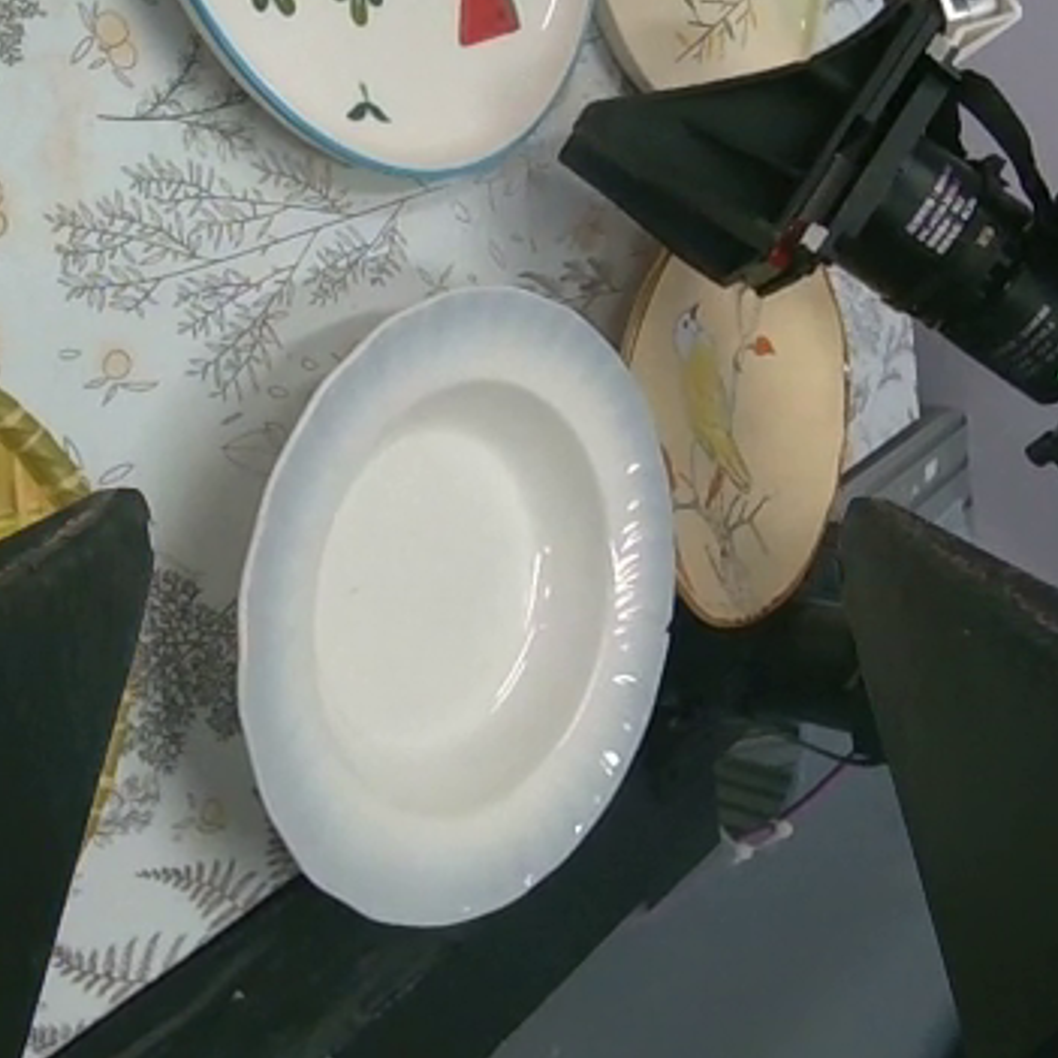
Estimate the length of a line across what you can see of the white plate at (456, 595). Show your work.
Actual size ~ 20.2 cm
Opposite edges: (456, 293), (456, 920)
Apparent size = 920 - 293 = 627 px
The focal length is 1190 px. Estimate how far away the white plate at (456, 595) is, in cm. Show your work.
Depth = focal length * actual size / apparent size = 1190 * 20.2 / 627 = 38.3 cm
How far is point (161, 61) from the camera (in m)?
0.341
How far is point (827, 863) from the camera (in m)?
0.678
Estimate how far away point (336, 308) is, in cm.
39.3
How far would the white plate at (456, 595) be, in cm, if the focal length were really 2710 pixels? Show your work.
Depth = focal length * actual size / apparent size = 2710 * 20.2 / 627 = 87.3 cm
